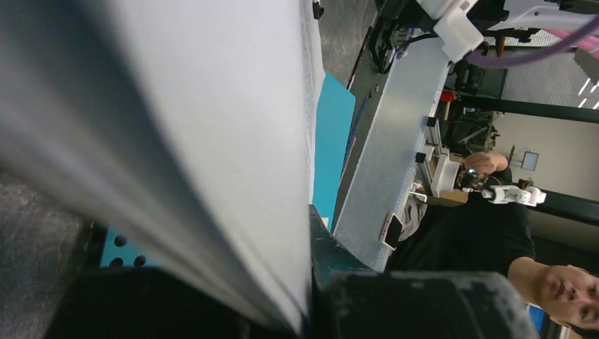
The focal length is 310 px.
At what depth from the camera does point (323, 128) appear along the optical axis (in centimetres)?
38.1

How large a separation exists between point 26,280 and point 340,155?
347mm

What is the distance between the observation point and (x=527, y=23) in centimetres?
40.0

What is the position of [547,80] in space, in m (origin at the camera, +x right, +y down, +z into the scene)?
(2.648, -0.986, 3.296)

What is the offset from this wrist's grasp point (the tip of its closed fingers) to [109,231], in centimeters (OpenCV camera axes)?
(-11.4, 1.8, 3.1)

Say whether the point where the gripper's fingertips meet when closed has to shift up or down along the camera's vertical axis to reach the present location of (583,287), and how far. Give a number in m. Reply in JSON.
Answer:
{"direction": "down", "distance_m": 0.313}

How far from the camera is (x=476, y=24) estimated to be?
0.41 m

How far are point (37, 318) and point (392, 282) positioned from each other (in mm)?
226

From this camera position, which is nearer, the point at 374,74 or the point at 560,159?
the point at 374,74

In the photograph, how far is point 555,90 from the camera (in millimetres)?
3301

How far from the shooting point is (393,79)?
560mm

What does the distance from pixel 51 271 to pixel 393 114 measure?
569 millimetres

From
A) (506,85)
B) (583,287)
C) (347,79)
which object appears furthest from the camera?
(506,85)

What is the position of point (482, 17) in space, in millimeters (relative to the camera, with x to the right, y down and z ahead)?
(236, -203, 400)

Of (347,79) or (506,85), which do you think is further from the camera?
(506,85)

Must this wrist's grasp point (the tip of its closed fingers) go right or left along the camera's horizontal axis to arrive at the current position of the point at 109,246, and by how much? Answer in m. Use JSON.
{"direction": "left", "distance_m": 0.114}

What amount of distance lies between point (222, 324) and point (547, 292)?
119.5cm

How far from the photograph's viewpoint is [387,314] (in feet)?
0.10

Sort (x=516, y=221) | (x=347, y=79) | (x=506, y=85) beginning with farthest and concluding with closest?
(x=506, y=85), (x=516, y=221), (x=347, y=79)

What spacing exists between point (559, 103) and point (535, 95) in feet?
0.79

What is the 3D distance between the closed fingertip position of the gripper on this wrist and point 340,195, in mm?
335

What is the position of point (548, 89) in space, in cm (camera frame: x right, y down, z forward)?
(269.3, -89.5, 333.3)

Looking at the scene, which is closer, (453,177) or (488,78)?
(453,177)

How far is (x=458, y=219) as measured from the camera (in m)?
1.16

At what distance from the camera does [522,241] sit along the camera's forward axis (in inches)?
41.60

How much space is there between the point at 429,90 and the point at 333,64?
1.789 feet

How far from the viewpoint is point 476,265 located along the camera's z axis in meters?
1.05
